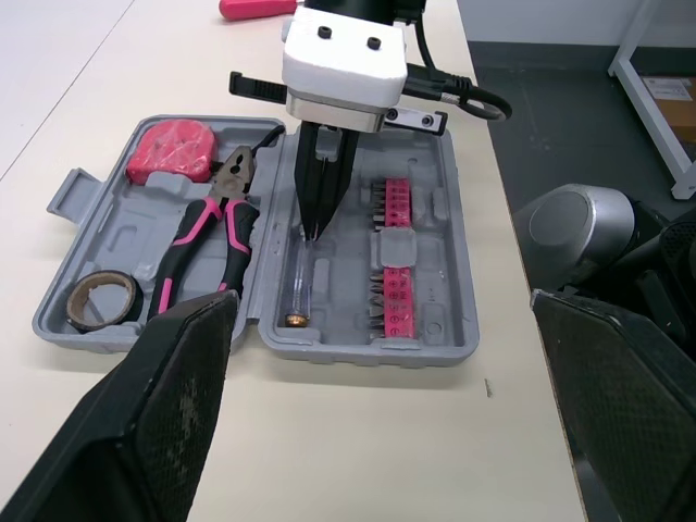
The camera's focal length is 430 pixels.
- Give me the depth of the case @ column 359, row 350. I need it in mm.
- 220 mm
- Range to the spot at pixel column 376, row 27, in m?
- 0.17 m
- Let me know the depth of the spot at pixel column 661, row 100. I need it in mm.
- 1401 mm
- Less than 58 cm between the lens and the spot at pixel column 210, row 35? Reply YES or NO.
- YES
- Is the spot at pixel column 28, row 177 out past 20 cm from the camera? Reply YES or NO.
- YES
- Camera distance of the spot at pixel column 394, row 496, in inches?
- 8 in
